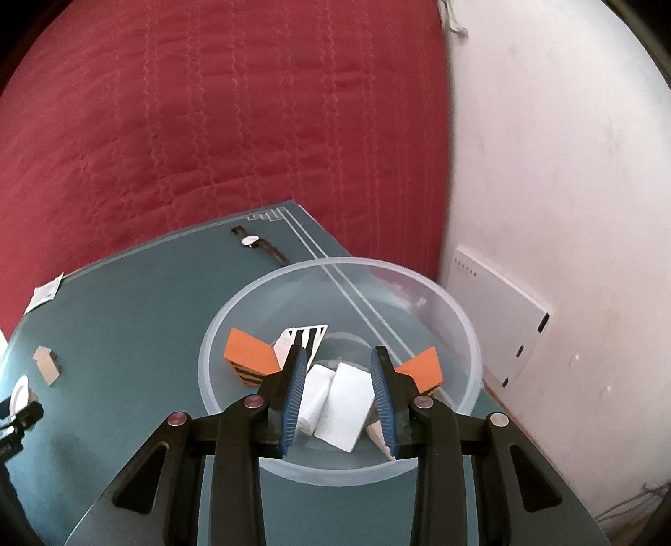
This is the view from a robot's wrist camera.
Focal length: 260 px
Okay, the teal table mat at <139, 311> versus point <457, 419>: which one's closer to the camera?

point <457, 419>

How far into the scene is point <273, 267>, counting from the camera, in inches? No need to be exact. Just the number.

14

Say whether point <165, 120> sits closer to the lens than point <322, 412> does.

nope

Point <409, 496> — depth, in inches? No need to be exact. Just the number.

5

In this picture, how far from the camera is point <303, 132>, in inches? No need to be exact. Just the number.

20

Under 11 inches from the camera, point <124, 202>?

nope

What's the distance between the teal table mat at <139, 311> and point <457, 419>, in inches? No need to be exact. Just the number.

15

